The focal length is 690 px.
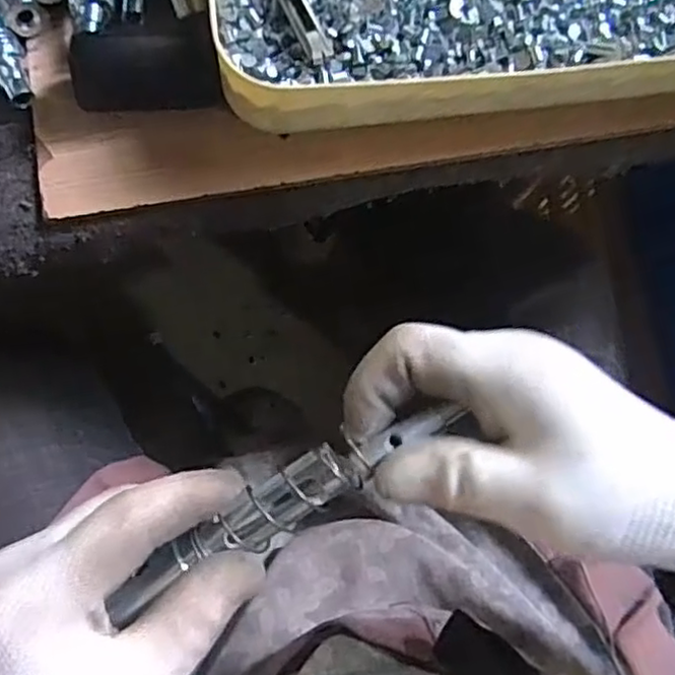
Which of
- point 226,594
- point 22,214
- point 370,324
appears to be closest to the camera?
point 226,594

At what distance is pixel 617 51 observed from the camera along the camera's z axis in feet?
1.01

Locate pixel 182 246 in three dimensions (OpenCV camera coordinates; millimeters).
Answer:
(-210, -123, 907)

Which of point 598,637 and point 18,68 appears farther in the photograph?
point 598,637

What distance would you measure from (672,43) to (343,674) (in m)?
0.33

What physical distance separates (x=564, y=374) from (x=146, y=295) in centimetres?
75.2

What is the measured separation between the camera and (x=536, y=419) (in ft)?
0.75

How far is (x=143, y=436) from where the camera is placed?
83.0 centimetres

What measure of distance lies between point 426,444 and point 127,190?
0.580 ft

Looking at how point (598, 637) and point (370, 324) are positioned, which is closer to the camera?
point (598, 637)

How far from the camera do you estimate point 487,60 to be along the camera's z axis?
0.985 ft

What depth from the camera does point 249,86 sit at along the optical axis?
11.20 inches

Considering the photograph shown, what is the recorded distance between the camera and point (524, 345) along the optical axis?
242 millimetres

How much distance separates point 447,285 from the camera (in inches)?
32.90

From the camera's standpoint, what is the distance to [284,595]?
42.5 centimetres

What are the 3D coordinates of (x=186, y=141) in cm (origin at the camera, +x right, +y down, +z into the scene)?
(-7.1, -9.1, 31.4)

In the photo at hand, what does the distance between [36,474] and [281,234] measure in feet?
1.81

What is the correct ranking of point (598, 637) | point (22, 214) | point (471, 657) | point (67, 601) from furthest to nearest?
point (598, 637)
point (471, 657)
point (22, 214)
point (67, 601)

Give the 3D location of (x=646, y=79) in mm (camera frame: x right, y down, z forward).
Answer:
(134, -113, 315)

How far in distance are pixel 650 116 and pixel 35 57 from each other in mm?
303

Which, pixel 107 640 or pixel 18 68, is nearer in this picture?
pixel 107 640

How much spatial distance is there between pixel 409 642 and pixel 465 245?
541 mm

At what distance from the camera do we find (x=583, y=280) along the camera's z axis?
0.51 metres
